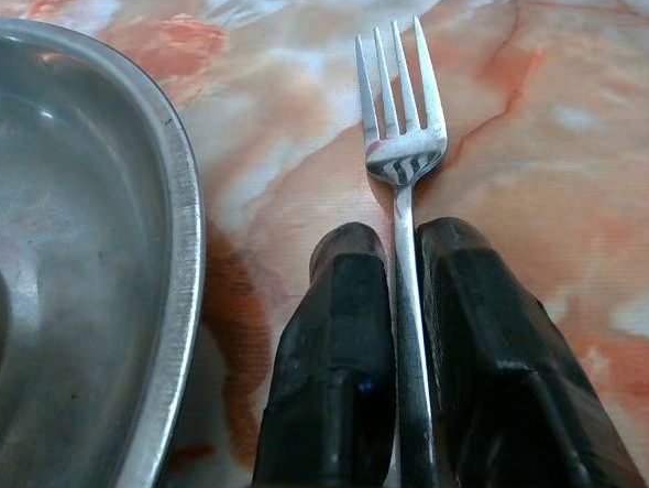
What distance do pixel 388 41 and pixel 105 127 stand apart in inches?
4.00

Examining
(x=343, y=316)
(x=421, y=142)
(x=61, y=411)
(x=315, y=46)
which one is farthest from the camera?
(x=315, y=46)

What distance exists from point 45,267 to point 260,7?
0.132 m

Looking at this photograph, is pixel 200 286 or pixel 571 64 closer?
pixel 200 286

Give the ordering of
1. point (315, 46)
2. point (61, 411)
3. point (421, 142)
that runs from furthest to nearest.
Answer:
point (315, 46) → point (421, 142) → point (61, 411)

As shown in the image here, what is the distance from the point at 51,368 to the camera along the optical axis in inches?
3.89

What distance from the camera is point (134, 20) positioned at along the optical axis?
0.599 feet

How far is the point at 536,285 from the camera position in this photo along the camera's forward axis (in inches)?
3.83

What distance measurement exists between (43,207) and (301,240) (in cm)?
7.2

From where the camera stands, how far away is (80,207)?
117 millimetres

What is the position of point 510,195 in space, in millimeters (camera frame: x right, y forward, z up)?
(48, 112, 13)

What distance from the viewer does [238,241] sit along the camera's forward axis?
4.50 inches

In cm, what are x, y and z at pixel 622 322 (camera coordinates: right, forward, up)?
(6.3, 9.1, -1.7)

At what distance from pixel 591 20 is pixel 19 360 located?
20.7 cm

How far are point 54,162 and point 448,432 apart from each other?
122mm

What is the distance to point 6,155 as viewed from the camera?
0.129 m

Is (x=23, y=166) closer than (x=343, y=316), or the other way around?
(x=343, y=316)

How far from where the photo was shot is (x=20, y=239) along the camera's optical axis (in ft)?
0.385

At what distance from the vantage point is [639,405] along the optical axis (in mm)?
82

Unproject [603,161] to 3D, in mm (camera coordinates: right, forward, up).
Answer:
(77, 117, 23)

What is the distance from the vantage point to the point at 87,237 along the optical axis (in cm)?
11.4

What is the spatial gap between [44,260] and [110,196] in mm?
23

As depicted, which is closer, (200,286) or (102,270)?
(200,286)
